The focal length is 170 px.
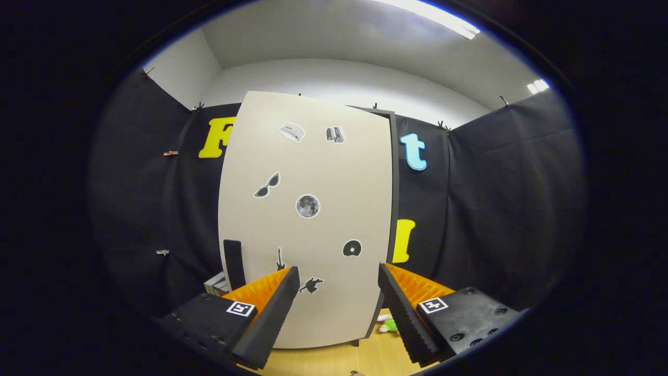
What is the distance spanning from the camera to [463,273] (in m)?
0.782

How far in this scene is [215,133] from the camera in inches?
33.50

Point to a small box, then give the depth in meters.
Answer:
(216, 284), 0.462 meters

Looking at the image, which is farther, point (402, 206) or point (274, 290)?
point (402, 206)

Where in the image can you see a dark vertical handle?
(234, 263)

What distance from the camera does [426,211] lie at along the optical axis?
0.918m

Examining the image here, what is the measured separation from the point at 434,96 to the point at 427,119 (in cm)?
43.1

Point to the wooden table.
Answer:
(334, 360)

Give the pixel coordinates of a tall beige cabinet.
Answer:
(308, 219)

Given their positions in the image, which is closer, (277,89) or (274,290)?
(274,290)

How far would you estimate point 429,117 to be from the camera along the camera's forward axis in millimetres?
1046

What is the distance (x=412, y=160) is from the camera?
91.6 centimetres

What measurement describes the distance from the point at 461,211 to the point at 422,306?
43.19 inches

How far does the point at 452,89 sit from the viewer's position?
121.6cm

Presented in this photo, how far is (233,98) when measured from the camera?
3.115 ft

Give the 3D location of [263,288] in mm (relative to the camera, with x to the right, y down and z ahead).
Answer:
(-53, 76, 96)

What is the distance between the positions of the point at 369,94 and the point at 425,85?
690mm

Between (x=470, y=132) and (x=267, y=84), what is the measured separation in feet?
5.017

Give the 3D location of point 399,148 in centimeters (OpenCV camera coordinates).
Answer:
(36.1, -31.4, 93.5)

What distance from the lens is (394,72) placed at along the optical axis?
1.099 m
